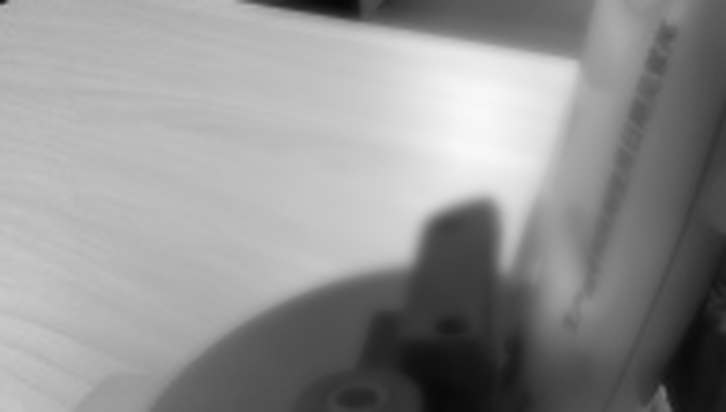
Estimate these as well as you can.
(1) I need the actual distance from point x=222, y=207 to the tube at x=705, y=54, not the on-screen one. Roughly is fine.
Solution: 12 inches
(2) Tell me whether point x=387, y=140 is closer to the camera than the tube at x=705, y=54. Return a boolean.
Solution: false
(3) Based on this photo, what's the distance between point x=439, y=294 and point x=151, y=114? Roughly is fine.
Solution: 15 inches
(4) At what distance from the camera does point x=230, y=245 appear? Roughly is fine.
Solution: 13 inches
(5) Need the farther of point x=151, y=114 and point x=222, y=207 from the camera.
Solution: point x=151, y=114
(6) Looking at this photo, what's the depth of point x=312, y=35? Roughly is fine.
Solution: 18 inches
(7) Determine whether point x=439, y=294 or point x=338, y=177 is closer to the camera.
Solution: point x=439, y=294
